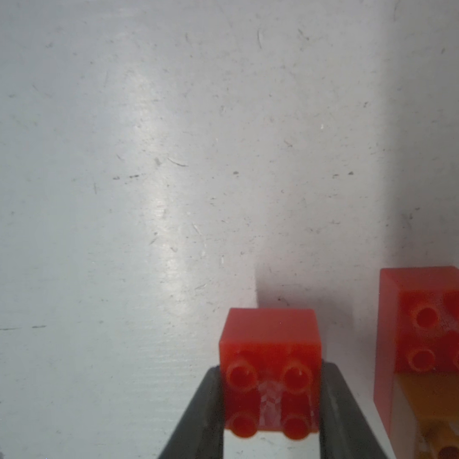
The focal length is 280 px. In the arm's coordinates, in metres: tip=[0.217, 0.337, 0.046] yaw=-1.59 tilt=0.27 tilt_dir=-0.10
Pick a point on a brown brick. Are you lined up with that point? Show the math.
Brown brick: pixel (456, 407)
Where the gripper would land: (260, 377)
Offset right in the picture ≈ 0.062 m
Offset up in the picture ≈ -0.006 m
Picture right, in the arm's axes = (cos(yaw), sin(yaw)) = (cos(-1.59), sin(-1.59)) = (-0.019, -1.000)
Picture up, in the arm's axes = (-sin(yaw), cos(yaw)) = (1.000, -0.019)
Move = offset right × picture right + offset up × picture up = 0.062 × (-0.019, -1.000) + (-0.006) × (1.000, -0.019) = (-0.007, -0.062) m
Goal = tip + move = (0.217, 0.337) + (-0.007, -0.062) = (0.210, 0.275) m
Distance to move = √((-0.007)² + (-0.062)²) = 0.062 m
Lined up (within 0.02 m)? 0.062 ≥ 0.02, so no
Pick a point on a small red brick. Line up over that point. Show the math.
Small red brick: pixel (270, 347)
Where the gripper would land: (260, 377)
Offset right in the picture ≈ 0.003 m
Offset up in the picture ≈ 0.016 m
Picture right, in the arm's axes = (cos(yaw), sin(yaw)) = (cos(-1.59), sin(-1.59)) = (-0.019, -1.000)
Picture up, in the arm's axes = (-sin(yaw), cos(yaw)) = (1.000, -0.019)
Move = offset right × picture right + offset up × picture up = 0.003 × (-0.019, -1.000) + 0.016 × (1.000, -0.019) = (0.016, -0.003) m
Goal = tip + move = (0.217, 0.337) + (0.016, -0.003) = (0.233, 0.334) m
Distance to move = √(0.016² + (-0.003)²) = 0.016 m
Lined up before moving (within 0.02 m)? 0.016 < 0.02, so yes
